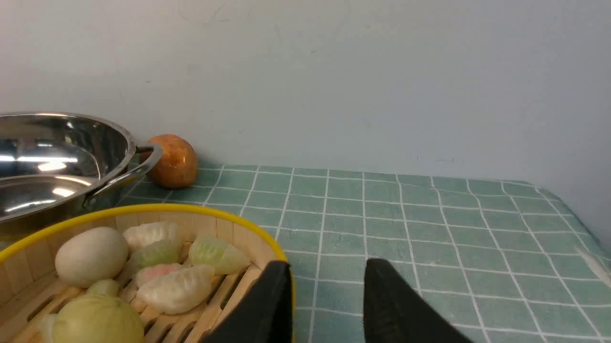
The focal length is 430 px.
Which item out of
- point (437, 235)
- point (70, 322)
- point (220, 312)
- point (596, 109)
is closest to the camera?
point (70, 322)

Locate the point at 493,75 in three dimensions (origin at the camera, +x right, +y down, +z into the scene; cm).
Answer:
(21.8, -12.6, 52.9)

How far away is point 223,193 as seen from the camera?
53.8 cm

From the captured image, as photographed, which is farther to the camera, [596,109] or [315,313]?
[596,109]

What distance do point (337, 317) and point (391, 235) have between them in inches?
5.43

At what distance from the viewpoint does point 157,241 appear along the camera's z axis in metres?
0.36

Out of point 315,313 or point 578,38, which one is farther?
point 578,38

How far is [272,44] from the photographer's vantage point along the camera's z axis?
20.86 inches

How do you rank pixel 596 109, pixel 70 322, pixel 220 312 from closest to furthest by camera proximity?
pixel 70 322 < pixel 220 312 < pixel 596 109

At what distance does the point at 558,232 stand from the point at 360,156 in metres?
0.25

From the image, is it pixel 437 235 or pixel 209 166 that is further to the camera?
pixel 209 166

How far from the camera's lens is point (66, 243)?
332mm

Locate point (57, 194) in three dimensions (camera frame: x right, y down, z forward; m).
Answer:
(-0.297, 0.018, 0.504)

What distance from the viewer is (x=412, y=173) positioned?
602mm

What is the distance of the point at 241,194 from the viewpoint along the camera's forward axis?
53.7 cm

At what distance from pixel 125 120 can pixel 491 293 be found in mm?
500

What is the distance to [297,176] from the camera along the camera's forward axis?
0.59 m

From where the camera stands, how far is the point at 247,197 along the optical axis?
531mm

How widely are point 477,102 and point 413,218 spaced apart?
0.17m

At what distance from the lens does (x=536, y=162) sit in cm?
58.0

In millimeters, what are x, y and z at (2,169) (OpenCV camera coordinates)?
(-375, -11, 520)

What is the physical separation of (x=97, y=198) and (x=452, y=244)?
357mm

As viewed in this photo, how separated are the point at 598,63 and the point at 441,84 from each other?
18.0 centimetres
